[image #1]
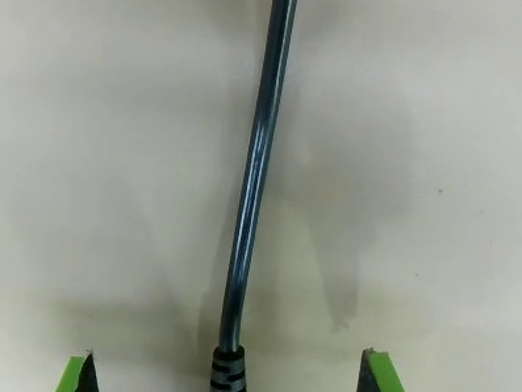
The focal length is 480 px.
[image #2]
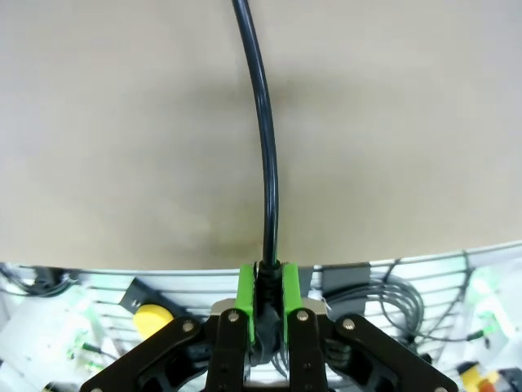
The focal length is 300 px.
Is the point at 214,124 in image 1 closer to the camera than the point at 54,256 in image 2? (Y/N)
Y

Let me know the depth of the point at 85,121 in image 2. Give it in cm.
approximately 15.3 centimeters

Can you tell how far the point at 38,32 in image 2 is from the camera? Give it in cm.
approximately 13.0 centimeters

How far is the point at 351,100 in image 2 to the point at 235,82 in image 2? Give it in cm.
approximately 6.0 centimeters

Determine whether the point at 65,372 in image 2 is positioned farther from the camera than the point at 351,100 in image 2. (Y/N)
Y

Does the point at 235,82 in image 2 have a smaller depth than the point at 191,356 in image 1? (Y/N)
Y

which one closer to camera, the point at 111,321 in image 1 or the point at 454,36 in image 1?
the point at 454,36 in image 1

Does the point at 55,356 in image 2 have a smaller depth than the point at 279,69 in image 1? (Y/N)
N

